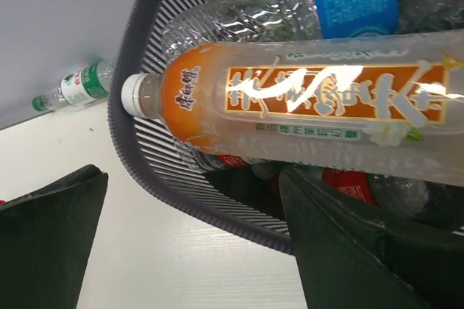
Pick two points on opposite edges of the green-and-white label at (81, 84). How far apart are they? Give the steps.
Physical span ≈ 5.8 cm
Edges: (77, 72), (88, 102)
Apparent span = √((88 − 77)² + (102 − 72)²) = 32 px
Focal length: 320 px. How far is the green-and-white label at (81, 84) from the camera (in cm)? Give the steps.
Distance from the camera = focal length × physical span ÷ apparent span = 320 × 5.8 ÷ 32 = 58.0 cm
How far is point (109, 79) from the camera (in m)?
0.58
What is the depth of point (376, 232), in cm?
7.2
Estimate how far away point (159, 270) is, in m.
0.48
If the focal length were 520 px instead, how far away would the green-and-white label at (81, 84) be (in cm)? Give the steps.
Distance from the camera = focal length × physical span ÷ apparent span = 520 × 5.8 ÷ 32 = 94.2 cm
